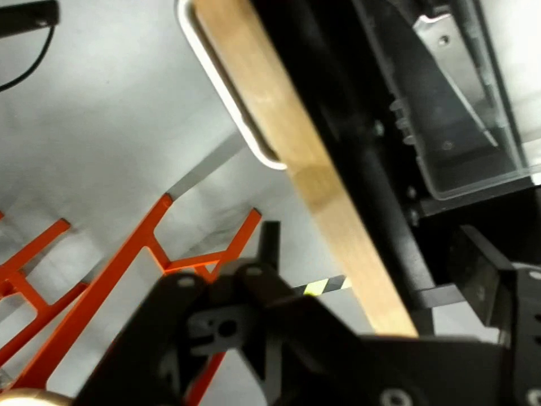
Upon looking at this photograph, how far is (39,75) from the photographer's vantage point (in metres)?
1.16

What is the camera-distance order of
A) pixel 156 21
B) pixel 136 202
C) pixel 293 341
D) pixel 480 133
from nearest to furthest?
pixel 293 341 → pixel 480 133 → pixel 156 21 → pixel 136 202

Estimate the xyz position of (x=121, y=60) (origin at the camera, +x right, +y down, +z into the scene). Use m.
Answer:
(-0.376, -0.362, 1.071)

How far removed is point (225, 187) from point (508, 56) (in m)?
1.02

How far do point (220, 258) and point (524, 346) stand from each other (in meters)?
0.99

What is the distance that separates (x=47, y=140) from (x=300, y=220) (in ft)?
2.58

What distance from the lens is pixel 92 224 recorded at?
1393 mm

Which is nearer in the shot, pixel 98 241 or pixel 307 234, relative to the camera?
pixel 307 234

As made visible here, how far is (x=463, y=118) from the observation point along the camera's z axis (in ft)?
0.64

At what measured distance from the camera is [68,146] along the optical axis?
4.129 ft

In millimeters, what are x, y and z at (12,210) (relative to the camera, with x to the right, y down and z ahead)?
(-870, 24, 1454)

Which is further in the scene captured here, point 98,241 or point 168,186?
point 98,241

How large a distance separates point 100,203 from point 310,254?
68.2cm

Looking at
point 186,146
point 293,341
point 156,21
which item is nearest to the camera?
point 293,341

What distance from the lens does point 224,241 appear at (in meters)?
1.27

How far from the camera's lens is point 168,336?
9.6 centimetres

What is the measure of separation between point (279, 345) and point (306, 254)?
1.12 meters

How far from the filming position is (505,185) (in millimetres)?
202

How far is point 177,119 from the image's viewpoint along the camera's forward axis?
1.11 metres

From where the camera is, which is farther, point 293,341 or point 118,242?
point 118,242

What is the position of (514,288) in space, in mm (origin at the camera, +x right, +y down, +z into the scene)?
(69, 24, 113)

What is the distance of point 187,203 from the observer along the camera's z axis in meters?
1.24

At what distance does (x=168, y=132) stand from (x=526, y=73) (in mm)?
1044
